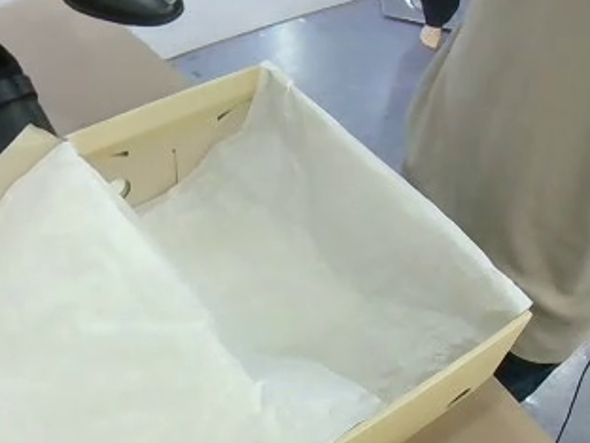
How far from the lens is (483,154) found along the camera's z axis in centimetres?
57.5

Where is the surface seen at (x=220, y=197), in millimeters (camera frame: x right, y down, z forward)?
(-66, -22, 621)

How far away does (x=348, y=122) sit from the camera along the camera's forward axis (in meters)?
2.006

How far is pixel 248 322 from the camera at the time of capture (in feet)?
1.834

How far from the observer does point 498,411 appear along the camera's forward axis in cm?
51.2

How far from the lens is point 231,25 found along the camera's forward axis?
7.199 feet

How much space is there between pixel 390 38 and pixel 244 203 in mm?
1817

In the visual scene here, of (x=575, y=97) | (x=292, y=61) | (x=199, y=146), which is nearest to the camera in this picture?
(x=575, y=97)

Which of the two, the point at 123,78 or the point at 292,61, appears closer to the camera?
the point at 123,78

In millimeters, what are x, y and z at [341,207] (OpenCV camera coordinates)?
(37, -12, 547)

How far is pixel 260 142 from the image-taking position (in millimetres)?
612

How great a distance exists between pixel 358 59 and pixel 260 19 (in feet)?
1.127

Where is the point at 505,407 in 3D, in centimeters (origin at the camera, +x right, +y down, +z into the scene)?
(17.0, 13.9, 51.5)

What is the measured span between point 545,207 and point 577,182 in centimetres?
4.4

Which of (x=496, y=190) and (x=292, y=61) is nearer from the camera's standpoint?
(x=496, y=190)

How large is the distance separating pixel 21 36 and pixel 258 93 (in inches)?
16.59

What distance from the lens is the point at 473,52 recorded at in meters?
0.553

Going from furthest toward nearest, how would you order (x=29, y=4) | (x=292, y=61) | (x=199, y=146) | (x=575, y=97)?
(x=292, y=61), (x=29, y=4), (x=199, y=146), (x=575, y=97)

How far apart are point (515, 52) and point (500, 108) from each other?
5.1 centimetres

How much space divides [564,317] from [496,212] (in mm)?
111

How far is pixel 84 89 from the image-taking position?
758 millimetres

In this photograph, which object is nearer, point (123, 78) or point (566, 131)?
point (566, 131)

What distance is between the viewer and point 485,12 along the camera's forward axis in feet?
1.734
